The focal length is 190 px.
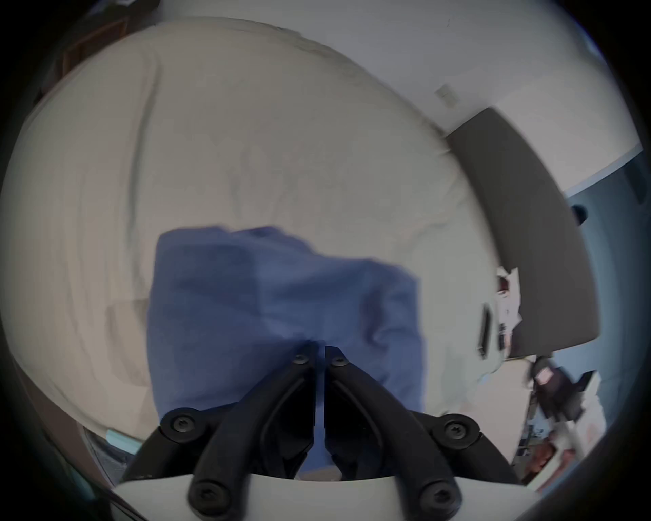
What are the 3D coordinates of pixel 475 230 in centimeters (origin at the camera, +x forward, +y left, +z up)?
(50.4, -49.1, 10.3)

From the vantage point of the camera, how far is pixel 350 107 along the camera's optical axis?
363 millimetres

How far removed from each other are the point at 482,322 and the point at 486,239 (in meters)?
0.365

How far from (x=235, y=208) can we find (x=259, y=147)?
0.096m

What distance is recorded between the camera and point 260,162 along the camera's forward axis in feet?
0.637

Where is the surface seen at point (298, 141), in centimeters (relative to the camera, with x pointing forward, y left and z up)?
(23.5, 3.8, 16.7)

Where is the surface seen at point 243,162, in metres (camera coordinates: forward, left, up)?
(0.184, 0.091, 0.110)

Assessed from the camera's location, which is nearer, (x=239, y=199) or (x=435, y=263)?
(x=239, y=199)

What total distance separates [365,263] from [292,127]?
0.734 feet

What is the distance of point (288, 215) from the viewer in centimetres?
19.0

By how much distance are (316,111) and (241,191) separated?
245mm

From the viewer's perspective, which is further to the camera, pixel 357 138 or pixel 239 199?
pixel 357 138

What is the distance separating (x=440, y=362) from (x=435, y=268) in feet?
0.508

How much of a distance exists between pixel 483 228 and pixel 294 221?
75.7 centimetres

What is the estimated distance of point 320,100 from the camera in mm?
313

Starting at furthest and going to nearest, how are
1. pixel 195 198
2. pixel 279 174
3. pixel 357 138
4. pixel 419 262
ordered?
pixel 357 138 > pixel 419 262 > pixel 279 174 > pixel 195 198

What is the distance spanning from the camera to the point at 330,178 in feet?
0.779

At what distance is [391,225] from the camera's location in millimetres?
267

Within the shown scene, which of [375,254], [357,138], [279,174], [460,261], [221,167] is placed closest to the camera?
[221,167]

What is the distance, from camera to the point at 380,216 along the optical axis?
10.25 inches

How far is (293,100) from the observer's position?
269 mm

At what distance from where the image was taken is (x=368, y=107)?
420mm

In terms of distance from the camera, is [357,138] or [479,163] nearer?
[357,138]
